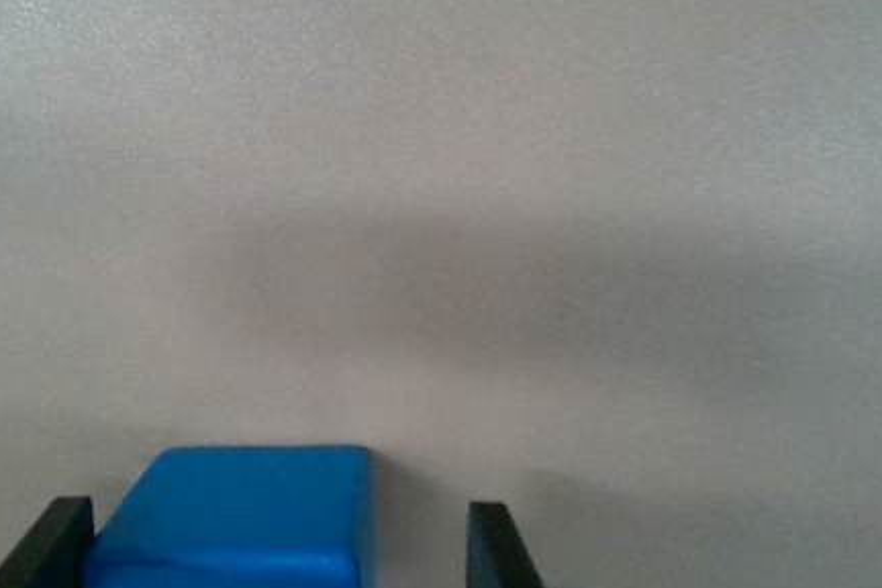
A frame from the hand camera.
<question>Need the left-right offset of the blue block at 233,582 wrt the fingertips. Reply in plain English.</question>
<answer>Estimate: 0.8 centimetres left.</answer>
<question>What's the z-distance of the blue block at 233,582 from the camera? Reply in plain English.</question>
<answer>Close to 13.5 centimetres.</answer>
